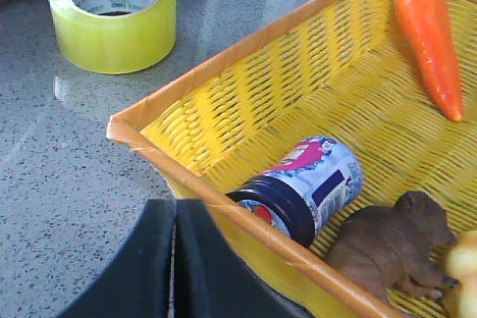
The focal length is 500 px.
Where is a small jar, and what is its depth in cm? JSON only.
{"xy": [296, 196], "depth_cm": 26.7}
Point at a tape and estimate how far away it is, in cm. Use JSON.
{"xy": [110, 36], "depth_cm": 40.7}
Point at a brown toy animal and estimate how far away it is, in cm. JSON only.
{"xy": [382, 247], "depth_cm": 27.5}
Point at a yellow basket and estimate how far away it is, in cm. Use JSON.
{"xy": [327, 69], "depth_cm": 44.3}
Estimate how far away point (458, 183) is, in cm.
36.7
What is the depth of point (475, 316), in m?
0.252
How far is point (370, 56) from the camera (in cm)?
48.3
